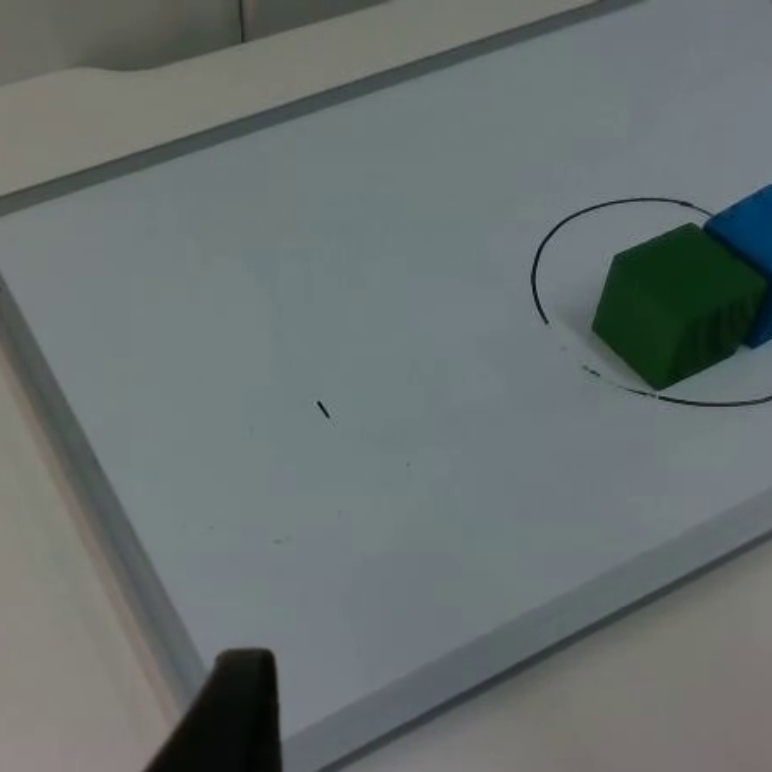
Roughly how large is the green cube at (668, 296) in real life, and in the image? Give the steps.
Real size ≈ 7.3 cm
Opposite edges: (621, 253), (731, 353)
Size in pixels = √((731 - 621)² + (353 - 253)²) = 149 px
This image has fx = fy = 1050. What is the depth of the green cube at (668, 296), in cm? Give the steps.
Distance = focal length × real size / size in pixels = 1050 × 7.3 / 149 = 51.4 cm
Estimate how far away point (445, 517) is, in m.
0.465
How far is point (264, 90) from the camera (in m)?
0.699
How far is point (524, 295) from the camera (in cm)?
55.5
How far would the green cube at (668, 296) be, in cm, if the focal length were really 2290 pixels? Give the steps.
Distance = focal length × real size / size in pixels = 2290 × 7.3 / 149 = 112.2 cm
